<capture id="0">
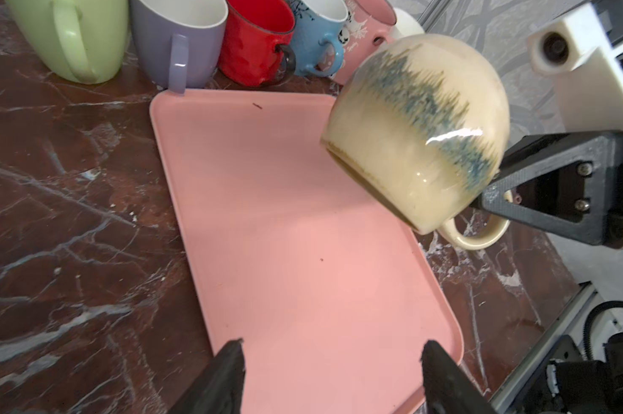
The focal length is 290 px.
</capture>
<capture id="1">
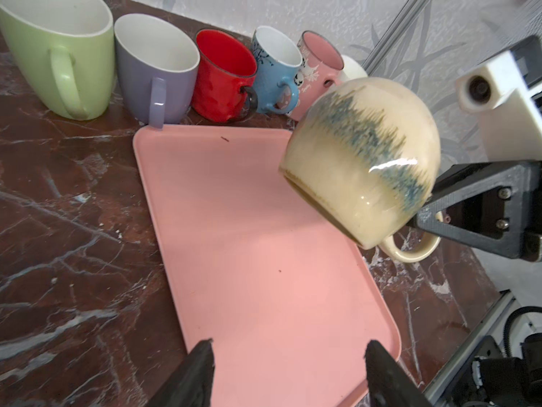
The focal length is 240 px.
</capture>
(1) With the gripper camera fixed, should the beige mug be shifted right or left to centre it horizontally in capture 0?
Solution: Left.
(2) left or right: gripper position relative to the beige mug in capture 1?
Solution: Left.
